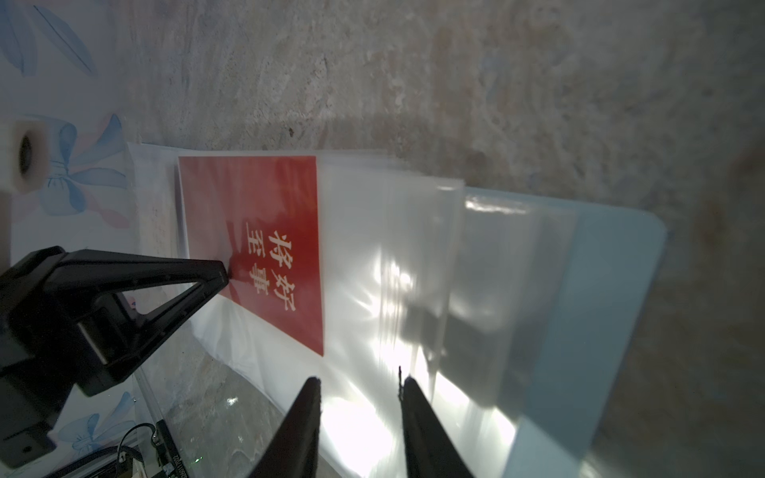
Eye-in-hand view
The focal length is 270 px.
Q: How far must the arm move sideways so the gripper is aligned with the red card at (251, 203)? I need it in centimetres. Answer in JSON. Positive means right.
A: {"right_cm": -7.0}
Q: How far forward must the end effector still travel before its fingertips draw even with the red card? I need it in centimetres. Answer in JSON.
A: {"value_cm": 8.9}
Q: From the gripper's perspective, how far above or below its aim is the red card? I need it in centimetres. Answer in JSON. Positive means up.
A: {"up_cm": 3.4}
